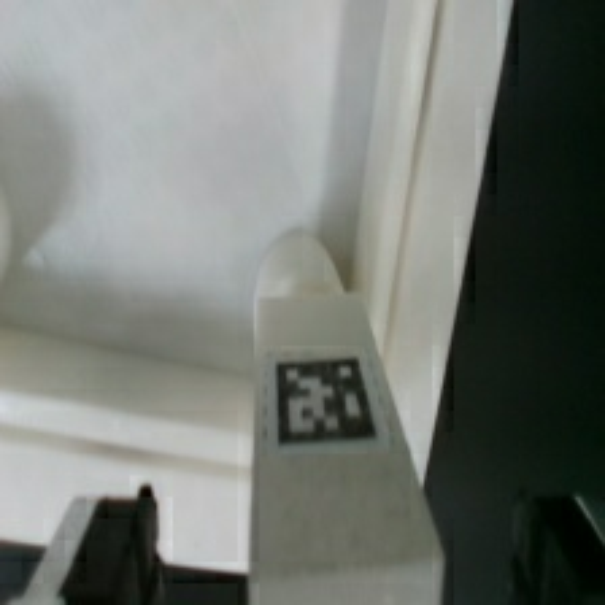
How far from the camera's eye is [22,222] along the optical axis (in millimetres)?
140

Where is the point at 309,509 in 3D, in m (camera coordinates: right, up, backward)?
(0.000, -0.020, -0.071)

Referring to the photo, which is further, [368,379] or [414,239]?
[414,239]

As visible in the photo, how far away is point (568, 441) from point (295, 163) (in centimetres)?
14.3

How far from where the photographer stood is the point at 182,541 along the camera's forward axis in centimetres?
13.9

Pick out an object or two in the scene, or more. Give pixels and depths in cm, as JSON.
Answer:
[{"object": "leg", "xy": [330, 406], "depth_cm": 8.8}]

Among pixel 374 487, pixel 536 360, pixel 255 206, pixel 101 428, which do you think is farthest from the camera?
pixel 536 360

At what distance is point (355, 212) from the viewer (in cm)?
15.5

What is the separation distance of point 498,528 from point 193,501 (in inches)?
5.45

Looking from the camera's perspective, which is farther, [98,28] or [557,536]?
[98,28]

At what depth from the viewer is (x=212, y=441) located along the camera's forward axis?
0.134 meters

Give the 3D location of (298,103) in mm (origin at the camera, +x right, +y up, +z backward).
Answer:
(-3, 37, -146)

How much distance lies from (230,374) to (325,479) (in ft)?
0.285

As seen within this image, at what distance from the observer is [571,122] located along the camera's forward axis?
0.164 meters

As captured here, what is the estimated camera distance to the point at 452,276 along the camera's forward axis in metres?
0.137

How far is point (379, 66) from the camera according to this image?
146 millimetres

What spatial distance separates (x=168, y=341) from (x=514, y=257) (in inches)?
5.29

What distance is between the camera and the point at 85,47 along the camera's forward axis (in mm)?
133
